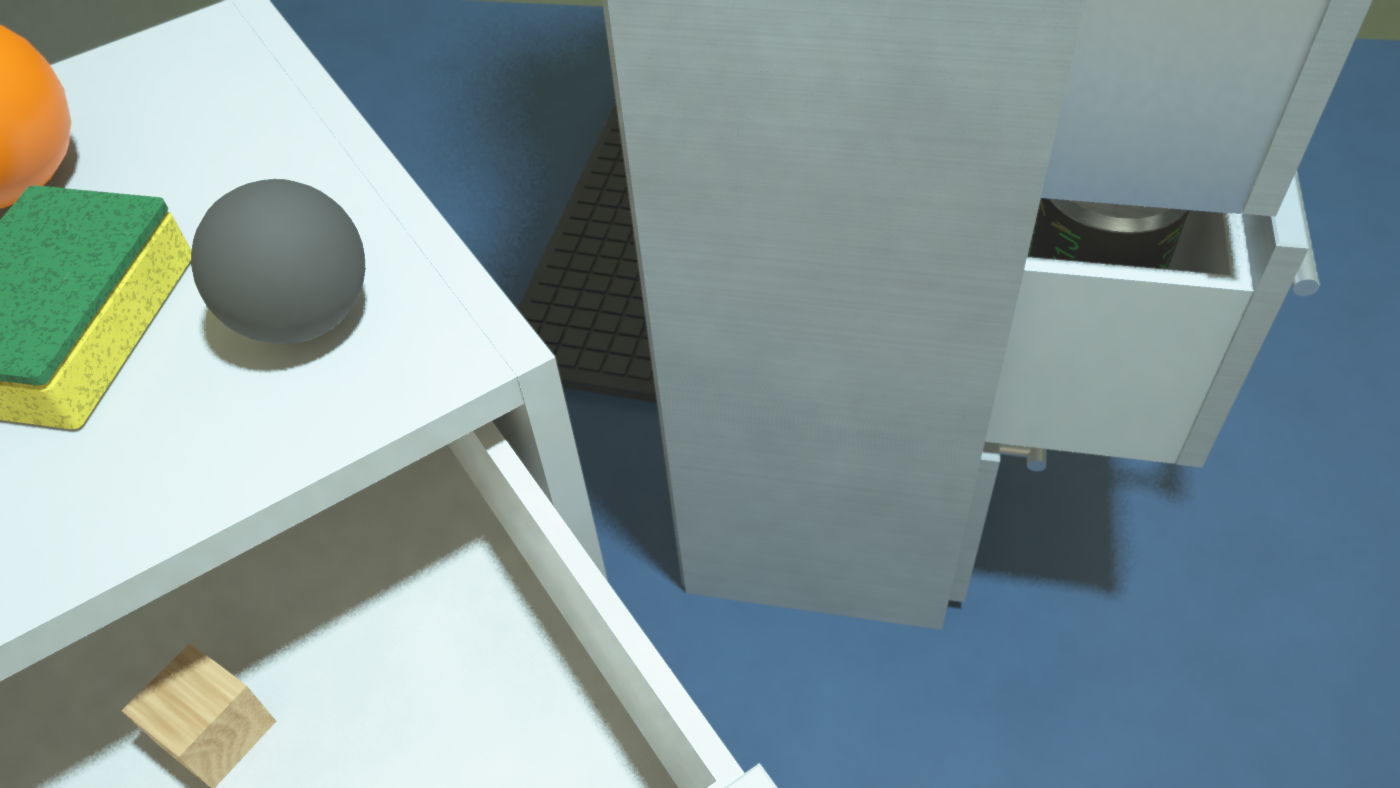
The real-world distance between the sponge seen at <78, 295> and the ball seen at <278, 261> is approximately 8 centimetres.
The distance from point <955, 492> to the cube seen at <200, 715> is 36 centimetres.
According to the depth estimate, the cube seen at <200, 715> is 41 centimetres from the camera.
